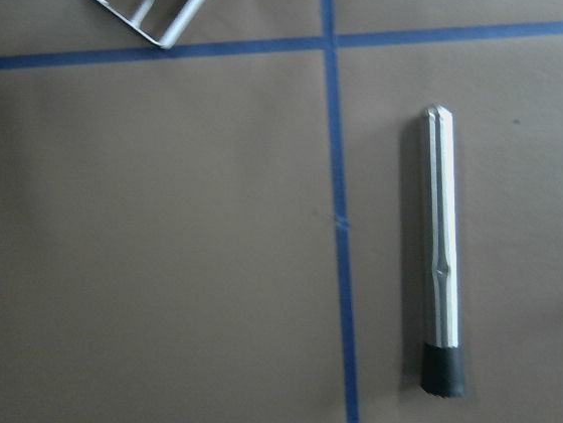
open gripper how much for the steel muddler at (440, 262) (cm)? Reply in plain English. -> Side to side, the width of the steel muddler at (440, 262) is about 2.4 cm.
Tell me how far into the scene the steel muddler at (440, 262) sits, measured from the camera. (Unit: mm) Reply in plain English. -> Relative to the camera, the steel muddler at (440, 262) sits at a depth of 351 mm.
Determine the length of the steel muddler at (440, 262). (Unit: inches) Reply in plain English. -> Lengthwise, the steel muddler at (440, 262) comes in at around 8.5 in.
